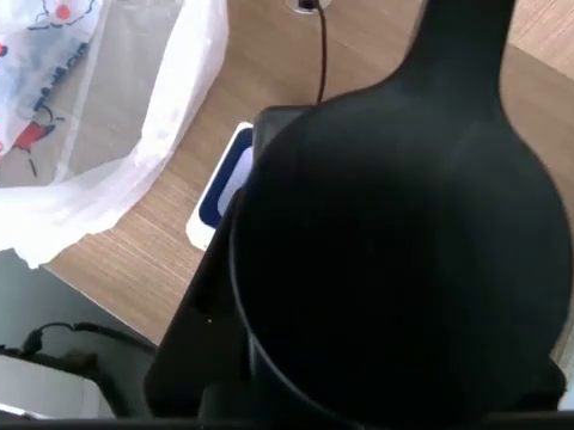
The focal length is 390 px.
Measured in 3D, the distance from the spot at column 170, row 194 to the spot at column 223, row 174 is 6.2 cm.
Measured in 3D, the distance from the spot at column 136, row 43 to the spot at column 389, row 53 is 26.8 cm.
Measured in 3D, the distance from the spot at column 227, row 127 to the spot at column 203, row 86 is 4.5 cm.
Measured from the camera, the spot at column 203, row 86 is 38.3 cm away.
Measured from the camera, the spot at column 227, row 127 is 39.2 cm away.
